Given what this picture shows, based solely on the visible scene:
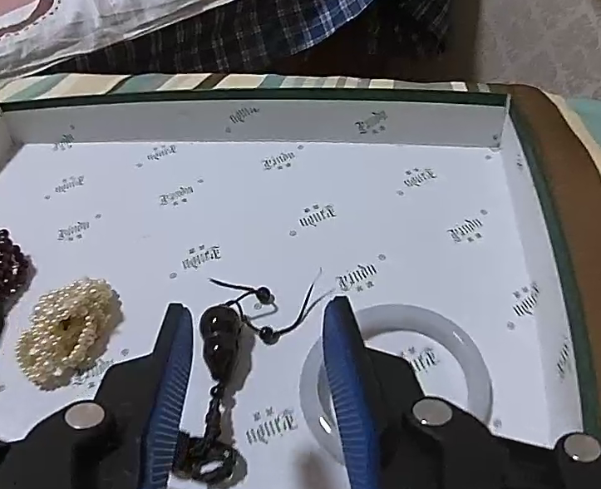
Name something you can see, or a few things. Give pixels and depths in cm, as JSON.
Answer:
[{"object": "dark pendant", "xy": [223, 336], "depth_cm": 18.8}]

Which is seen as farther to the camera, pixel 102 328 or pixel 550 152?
pixel 550 152

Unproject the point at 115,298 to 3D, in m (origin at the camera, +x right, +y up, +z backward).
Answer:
(-0.083, -0.026, -0.218)

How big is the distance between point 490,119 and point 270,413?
0.615 feet

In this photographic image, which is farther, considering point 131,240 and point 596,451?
point 131,240

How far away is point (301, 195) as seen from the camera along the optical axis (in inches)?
10.04

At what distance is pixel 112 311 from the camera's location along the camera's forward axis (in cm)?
21.3

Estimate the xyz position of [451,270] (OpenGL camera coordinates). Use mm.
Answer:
(66, -12, -216)

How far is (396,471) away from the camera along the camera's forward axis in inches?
2.88

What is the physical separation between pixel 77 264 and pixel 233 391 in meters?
0.107

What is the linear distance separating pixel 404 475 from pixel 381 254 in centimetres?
15.8

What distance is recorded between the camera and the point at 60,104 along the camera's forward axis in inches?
11.31

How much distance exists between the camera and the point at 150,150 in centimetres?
29.0

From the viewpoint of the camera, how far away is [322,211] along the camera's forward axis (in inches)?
9.72

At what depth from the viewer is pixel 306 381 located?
0.602 feet

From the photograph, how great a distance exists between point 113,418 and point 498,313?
164 millimetres

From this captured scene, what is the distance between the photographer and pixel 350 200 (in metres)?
0.250

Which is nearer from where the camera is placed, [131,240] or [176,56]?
[131,240]
